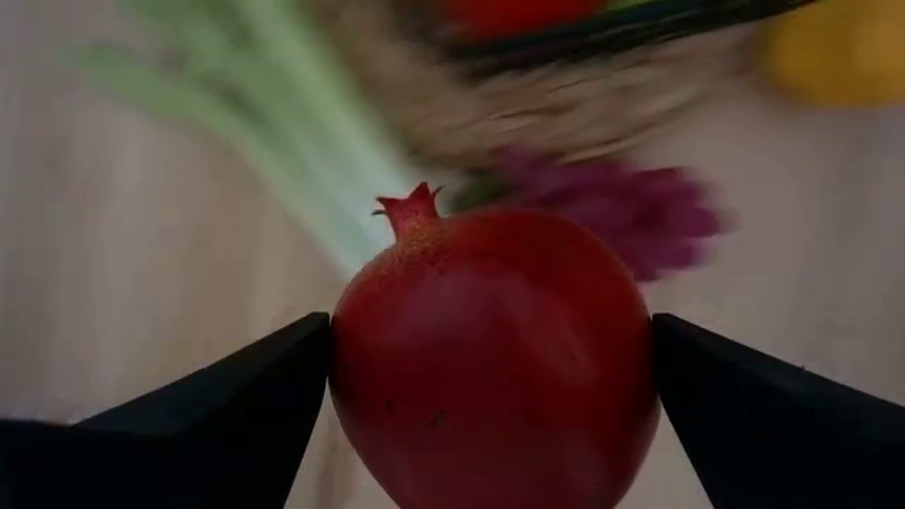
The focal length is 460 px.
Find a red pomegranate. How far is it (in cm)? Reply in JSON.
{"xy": [495, 354], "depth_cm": 8.2}
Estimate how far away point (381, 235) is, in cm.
23.0
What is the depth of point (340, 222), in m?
0.233
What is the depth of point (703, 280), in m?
0.260
